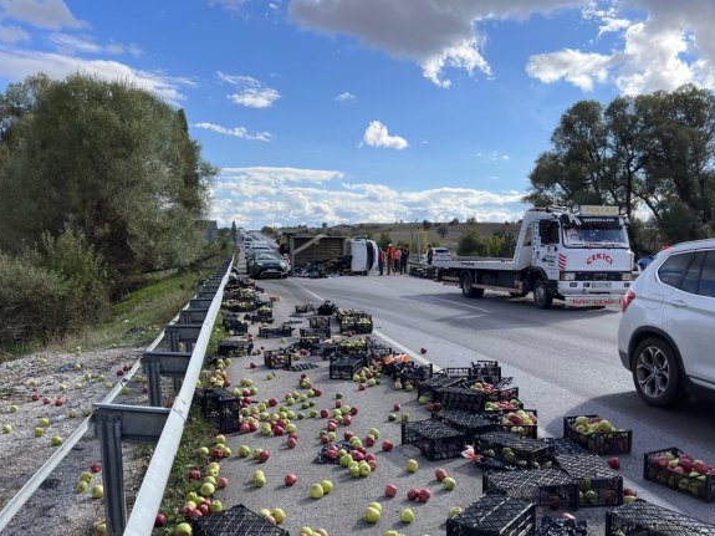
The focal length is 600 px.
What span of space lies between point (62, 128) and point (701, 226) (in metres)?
40.2

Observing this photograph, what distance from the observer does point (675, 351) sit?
6.35 metres

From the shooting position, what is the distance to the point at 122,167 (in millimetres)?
30481

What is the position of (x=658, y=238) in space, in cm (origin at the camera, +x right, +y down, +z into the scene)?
(2183, -216, 4233)

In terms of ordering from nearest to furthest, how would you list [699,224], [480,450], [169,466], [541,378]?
[169,466], [480,450], [541,378], [699,224]

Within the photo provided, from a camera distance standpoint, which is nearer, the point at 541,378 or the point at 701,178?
the point at 541,378

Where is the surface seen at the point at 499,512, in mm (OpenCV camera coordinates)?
(892, 1540, 3708)

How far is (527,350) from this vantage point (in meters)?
10.8

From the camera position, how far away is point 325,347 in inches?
422

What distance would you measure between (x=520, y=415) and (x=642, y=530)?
249cm

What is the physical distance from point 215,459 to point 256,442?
2.07 ft

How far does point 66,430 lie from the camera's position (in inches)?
274

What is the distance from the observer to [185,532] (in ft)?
12.9

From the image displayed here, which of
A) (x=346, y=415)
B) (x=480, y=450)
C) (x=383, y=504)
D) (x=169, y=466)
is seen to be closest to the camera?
(x=169, y=466)

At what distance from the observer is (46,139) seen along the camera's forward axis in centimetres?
3094

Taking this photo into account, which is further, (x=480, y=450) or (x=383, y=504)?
(x=480, y=450)

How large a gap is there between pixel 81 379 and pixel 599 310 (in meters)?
14.0

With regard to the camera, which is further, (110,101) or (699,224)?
(699,224)

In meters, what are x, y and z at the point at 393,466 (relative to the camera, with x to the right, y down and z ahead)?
(0.32, 1.77, 5.30)

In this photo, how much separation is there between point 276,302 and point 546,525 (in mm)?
16946

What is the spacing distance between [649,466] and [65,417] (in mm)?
6564

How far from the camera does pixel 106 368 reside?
10.2 metres

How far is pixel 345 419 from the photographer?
6.64 meters
